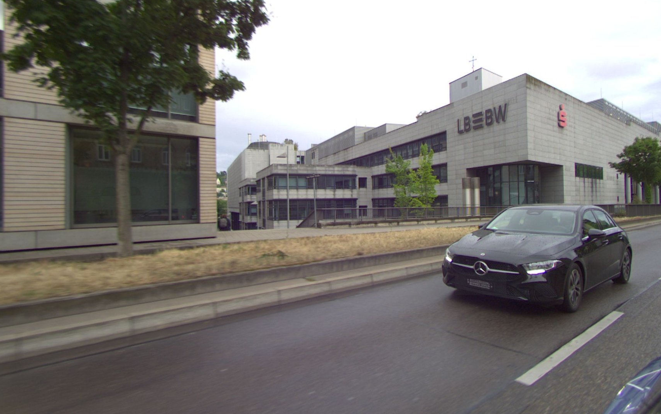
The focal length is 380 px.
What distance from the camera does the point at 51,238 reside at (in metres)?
11.6

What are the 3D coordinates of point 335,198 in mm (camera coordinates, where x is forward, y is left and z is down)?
(59586, -846, -1314)

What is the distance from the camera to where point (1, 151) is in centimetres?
1092

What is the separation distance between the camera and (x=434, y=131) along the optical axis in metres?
46.8

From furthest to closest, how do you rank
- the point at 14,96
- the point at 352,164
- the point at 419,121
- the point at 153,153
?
the point at 352,164 > the point at 419,121 > the point at 153,153 > the point at 14,96

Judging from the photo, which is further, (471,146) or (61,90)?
(471,146)

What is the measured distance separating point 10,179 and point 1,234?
1.51m

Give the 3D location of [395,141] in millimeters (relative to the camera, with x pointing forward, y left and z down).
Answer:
(56138, -9538, -9255)

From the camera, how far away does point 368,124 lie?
233 ft

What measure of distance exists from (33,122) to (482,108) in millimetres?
37665

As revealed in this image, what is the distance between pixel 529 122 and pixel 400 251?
1238 inches

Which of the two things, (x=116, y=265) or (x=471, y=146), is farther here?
(x=471, y=146)

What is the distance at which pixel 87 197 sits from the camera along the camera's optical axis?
1257 cm

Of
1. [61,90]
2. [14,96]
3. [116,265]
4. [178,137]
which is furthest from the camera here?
[178,137]

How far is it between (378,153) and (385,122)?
223 inches

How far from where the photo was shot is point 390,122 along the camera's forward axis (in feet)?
206

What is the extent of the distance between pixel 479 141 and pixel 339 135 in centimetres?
4120

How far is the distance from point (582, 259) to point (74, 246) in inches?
537

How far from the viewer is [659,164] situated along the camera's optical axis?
40165mm

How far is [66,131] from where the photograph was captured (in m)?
11.8

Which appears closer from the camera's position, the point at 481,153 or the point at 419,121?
the point at 481,153

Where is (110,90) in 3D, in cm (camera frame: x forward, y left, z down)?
(753, 436, -221)

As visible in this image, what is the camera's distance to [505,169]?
38.1 metres
